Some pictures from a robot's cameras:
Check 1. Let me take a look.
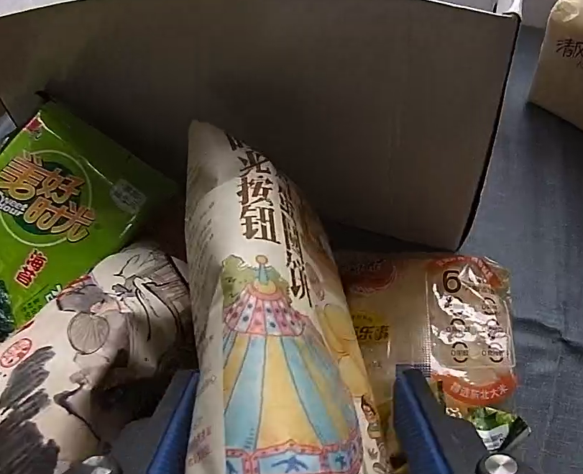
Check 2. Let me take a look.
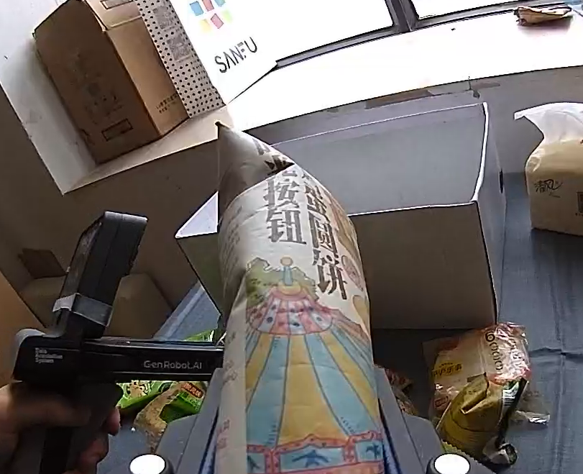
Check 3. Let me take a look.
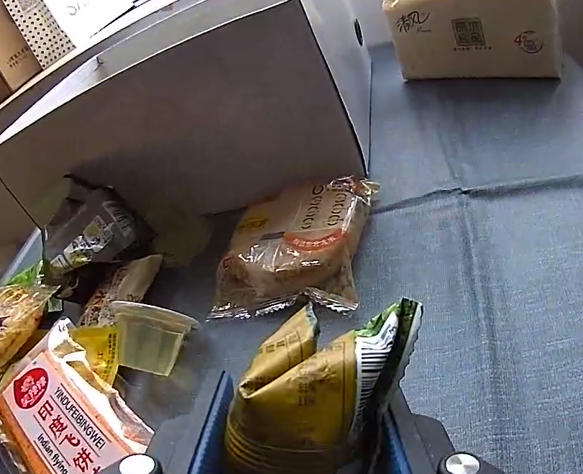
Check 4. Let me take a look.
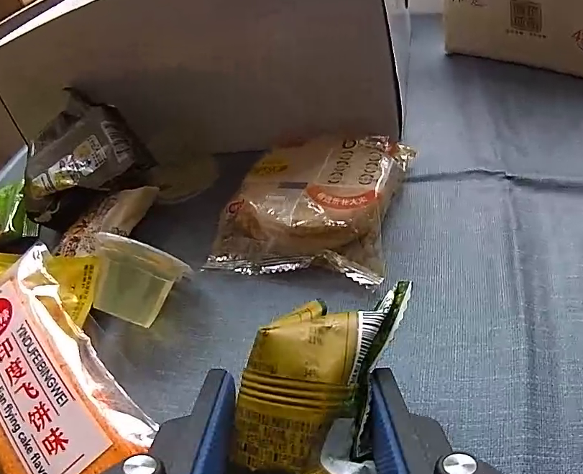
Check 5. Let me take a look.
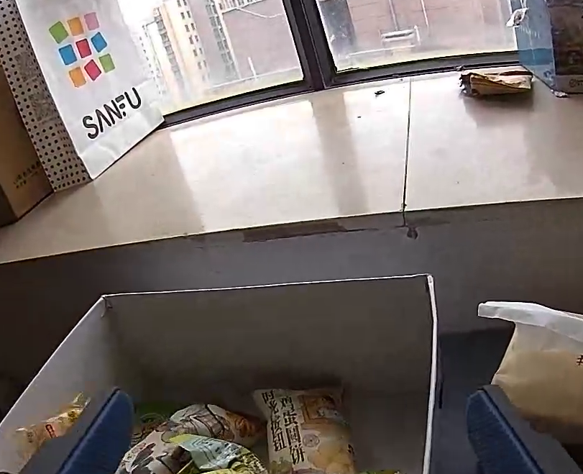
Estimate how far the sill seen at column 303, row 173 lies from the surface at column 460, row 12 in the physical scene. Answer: 55.0 centimetres
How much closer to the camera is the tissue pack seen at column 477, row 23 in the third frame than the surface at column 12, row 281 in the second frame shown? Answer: 102.7 centimetres
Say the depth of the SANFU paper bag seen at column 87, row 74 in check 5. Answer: 75.8 centimetres
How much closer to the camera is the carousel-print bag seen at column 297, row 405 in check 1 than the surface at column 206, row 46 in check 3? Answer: 14.2 centimetres
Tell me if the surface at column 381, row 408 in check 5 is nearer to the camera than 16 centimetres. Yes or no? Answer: no
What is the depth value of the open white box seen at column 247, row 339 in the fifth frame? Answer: 34.7 centimetres
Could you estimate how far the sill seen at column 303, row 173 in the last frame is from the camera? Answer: 47.0 centimetres
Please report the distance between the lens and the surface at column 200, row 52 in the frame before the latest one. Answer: 22.5 centimetres
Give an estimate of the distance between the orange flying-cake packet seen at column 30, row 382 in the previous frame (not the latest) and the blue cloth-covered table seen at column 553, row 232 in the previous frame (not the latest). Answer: 23.0 centimetres
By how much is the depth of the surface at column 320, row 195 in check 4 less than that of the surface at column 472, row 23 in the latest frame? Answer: 54.8 centimetres
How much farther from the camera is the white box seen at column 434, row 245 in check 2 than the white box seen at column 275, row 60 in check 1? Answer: 16.1 centimetres
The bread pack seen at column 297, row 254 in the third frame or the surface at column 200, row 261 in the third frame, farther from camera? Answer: the surface at column 200, row 261 in the third frame
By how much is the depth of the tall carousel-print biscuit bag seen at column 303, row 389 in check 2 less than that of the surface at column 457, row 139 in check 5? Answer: 36.0 centimetres
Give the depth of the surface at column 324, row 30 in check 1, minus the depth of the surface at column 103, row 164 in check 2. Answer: -89.3 centimetres
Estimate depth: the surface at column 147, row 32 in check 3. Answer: 42.3 centimetres
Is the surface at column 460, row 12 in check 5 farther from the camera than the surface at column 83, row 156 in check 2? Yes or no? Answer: no
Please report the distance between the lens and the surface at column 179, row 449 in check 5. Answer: 27.1 centimetres
